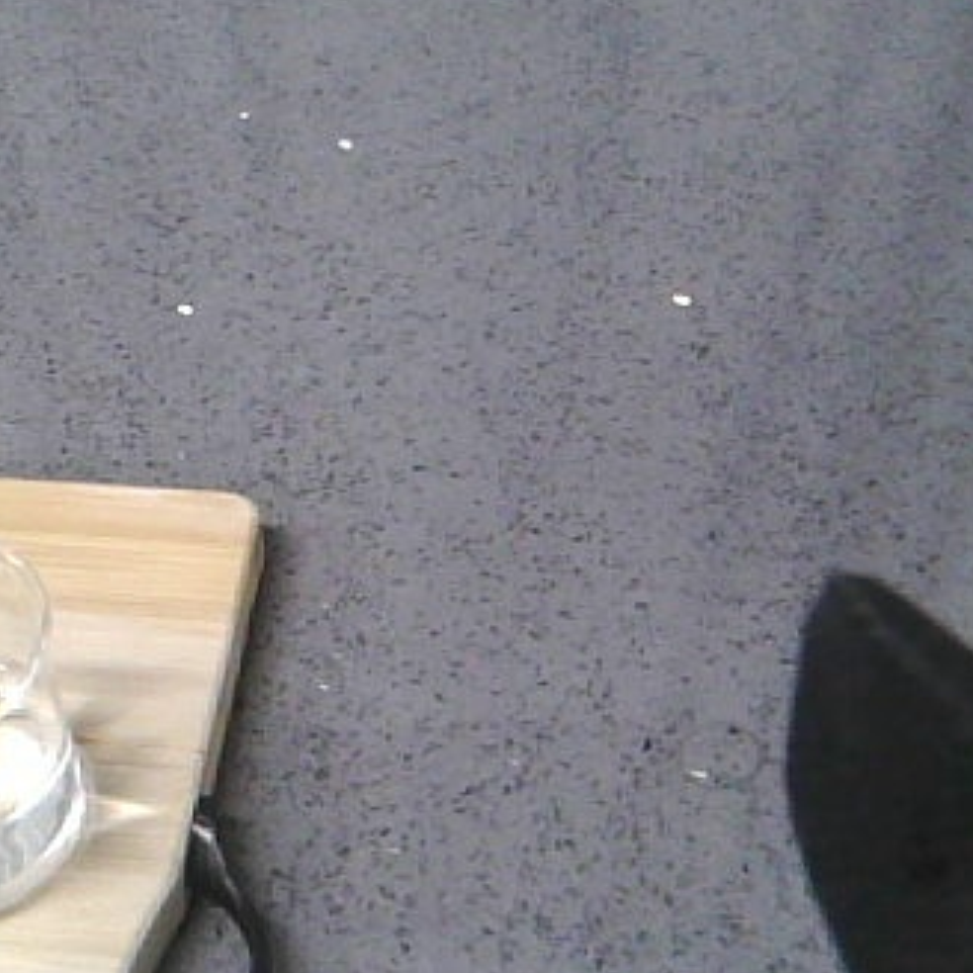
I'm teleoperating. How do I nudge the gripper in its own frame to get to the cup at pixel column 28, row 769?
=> 0.072 meters left, 0.116 meters down, 0.134 meters forward
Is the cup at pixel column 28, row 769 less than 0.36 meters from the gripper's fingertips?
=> yes
